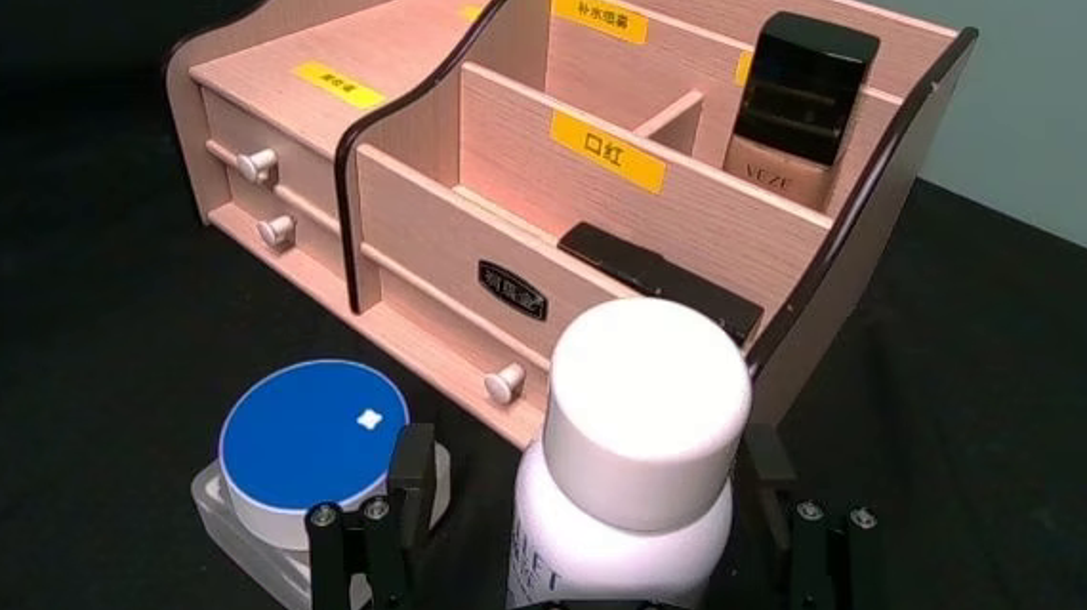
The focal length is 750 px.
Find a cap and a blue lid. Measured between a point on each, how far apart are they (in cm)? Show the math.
Cap: at (647, 380), depth ≈ 12.9 cm
Blue lid: at (309, 437), depth ≈ 21.6 cm
Offset in the image plane ≈ 9.4 cm
Depth offset = 21.6 - 12.9 = 8.7 cm
Distance = sqrt(offset in the image plane^2 + depth offset^2) = sqrt(9.4^2 + 8.7^2) = 12.8 cm
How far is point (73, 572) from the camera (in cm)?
23.4
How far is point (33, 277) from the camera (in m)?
0.336
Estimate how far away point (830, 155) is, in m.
0.257
